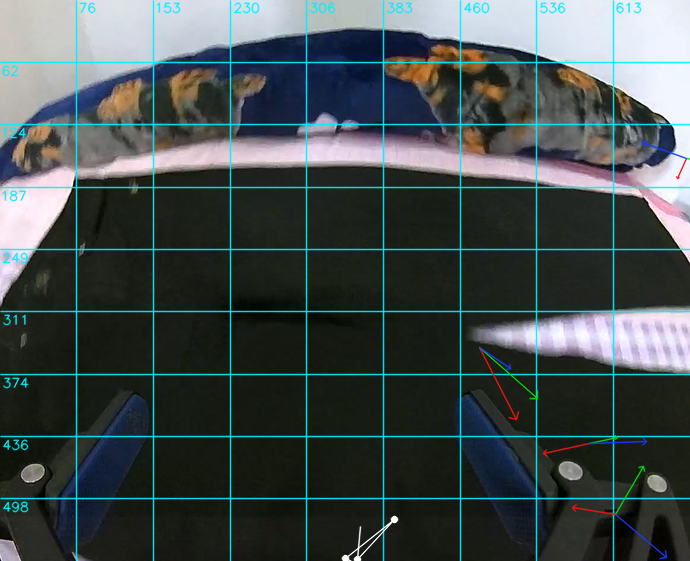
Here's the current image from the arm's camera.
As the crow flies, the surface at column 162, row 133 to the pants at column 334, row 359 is 37.0 cm.
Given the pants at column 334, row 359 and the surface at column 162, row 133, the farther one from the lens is the surface at column 162, row 133.
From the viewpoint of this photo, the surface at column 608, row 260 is 31.2 cm away.
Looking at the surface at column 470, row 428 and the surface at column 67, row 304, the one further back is the surface at column 67, row 304.
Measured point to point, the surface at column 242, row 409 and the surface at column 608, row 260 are 37.0 cm apart.
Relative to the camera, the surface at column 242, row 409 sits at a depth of 21.2 cm.
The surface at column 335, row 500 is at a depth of 18.0 cm.
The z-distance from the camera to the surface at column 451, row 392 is 22.5 cm.
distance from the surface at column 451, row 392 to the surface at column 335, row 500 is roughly 10.0 cm
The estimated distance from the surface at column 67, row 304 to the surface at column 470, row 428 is 30.7 cm.
